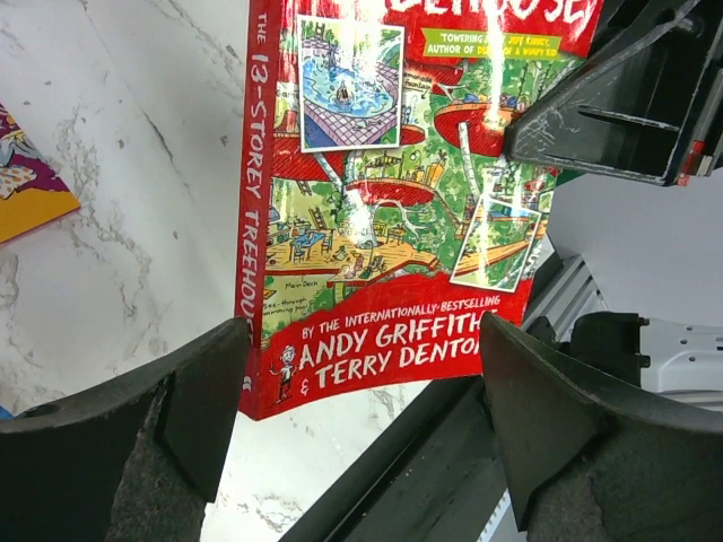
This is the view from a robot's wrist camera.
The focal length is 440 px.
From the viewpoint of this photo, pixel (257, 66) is 0.13 meters away.
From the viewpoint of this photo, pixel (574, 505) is 0.08 meters away.
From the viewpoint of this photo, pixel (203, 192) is 0.36 meters away.
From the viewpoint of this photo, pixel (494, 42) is 0.16 meters away.
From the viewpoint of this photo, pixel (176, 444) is 0.09 meters away.
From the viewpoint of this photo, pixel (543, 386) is 0.09 meters away.
